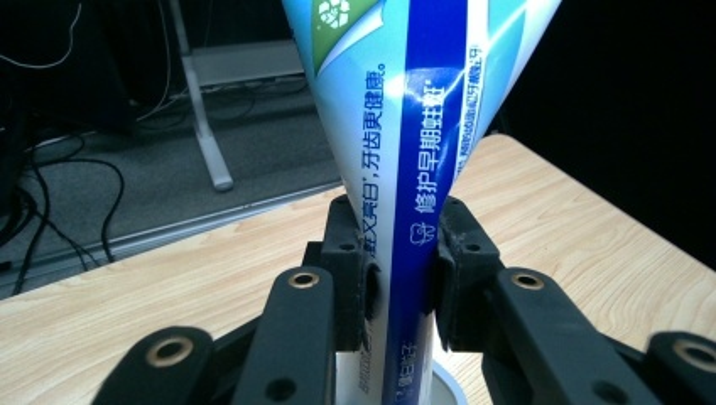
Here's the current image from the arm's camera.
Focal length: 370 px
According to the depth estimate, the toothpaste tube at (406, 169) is 7.6 centimeters from the camera.
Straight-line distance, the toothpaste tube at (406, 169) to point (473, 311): 3.4 centimeters.
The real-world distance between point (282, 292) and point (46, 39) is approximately 144.9 centimeters.
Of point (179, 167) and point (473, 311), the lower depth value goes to point (473, 311).
